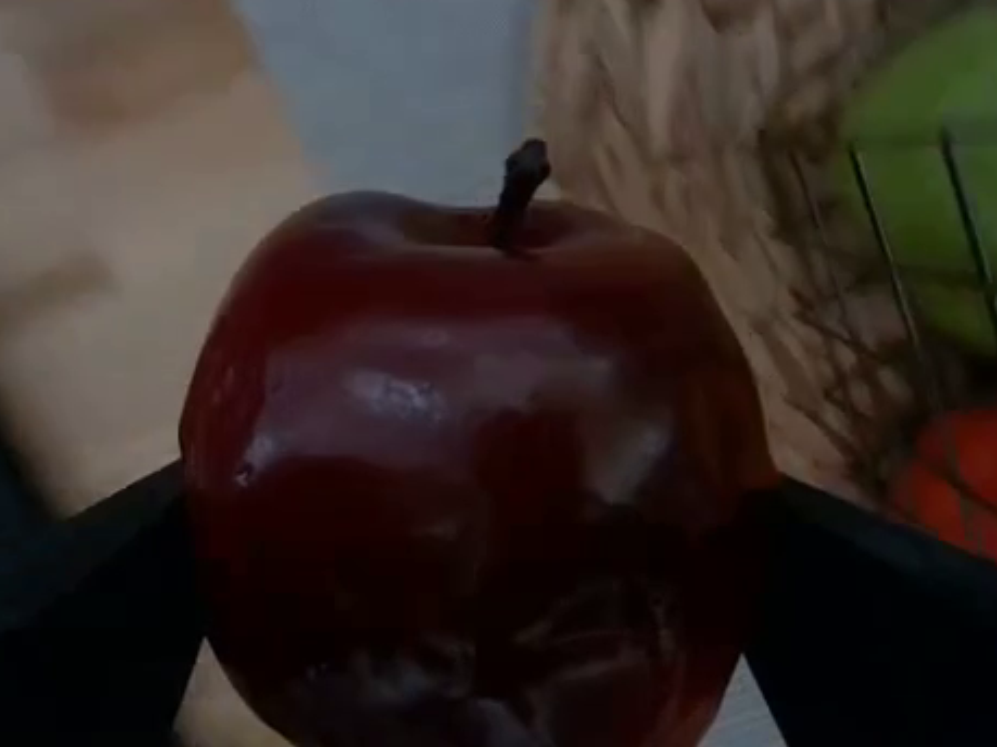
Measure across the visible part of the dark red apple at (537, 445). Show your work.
Real size: about 6.9 cm
Endpoints: (183, 445), (765, 445)
Size in the image = 765 - 183 = 582 px
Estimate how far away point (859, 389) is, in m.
0.208
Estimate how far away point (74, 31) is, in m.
0.196
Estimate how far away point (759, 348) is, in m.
0.207
